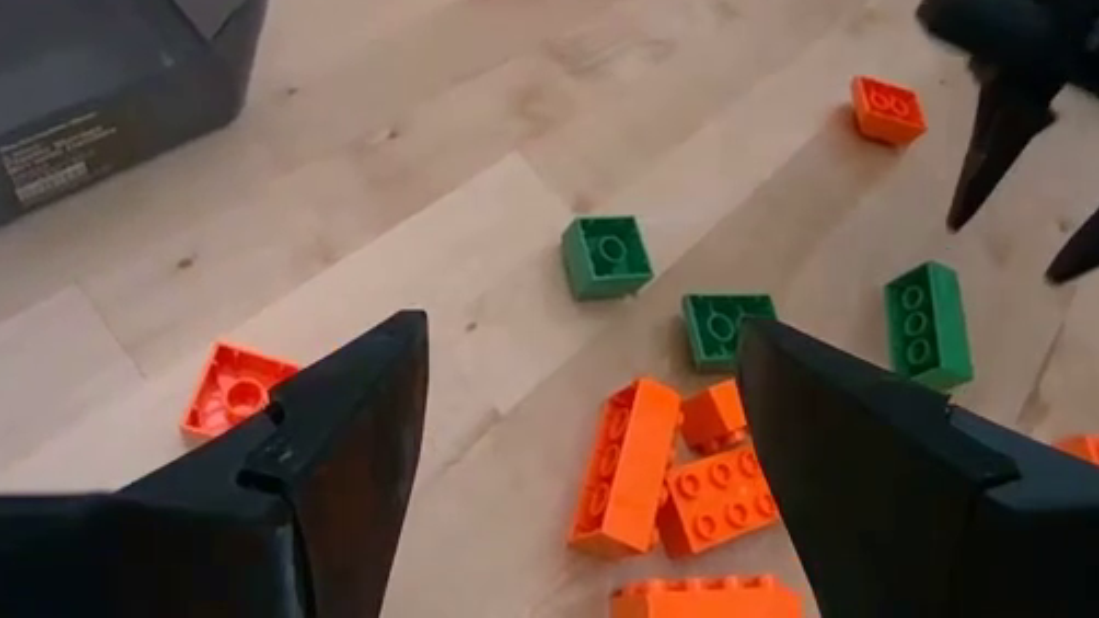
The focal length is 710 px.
1. Direction check: does moving the green brick at (929,342) to the orange brick at (719,507) mean going left or right in the image?
left
2. If the green brick at (929,342) were picked up and set down at the orange block at (622,489), which way would it have moved across the image: left or right?
left
3. quick one: in the image, would the green brick at (929,342) go down or up to get to the orange brick at (719,507)?
down
4. If the robot picked up the green brick at (929,342) and carried it over to the orange block at (622,489), would it move up or down in the image?
down
